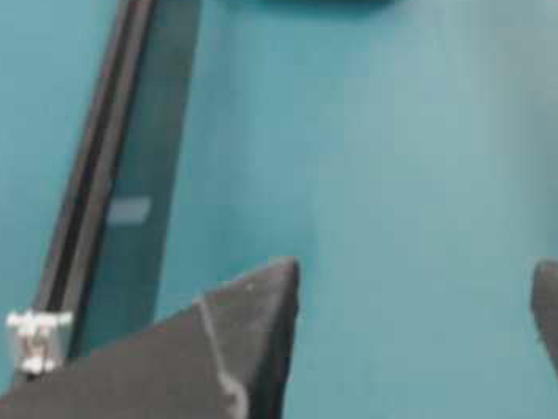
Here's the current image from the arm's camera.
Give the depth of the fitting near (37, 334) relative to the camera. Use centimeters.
39.3 cm
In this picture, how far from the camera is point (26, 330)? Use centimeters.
39.2 cm
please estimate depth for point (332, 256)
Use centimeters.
52.5 cm
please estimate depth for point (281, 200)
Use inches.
21.9 in
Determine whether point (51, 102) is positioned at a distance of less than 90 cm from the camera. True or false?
true
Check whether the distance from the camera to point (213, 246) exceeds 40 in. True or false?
false
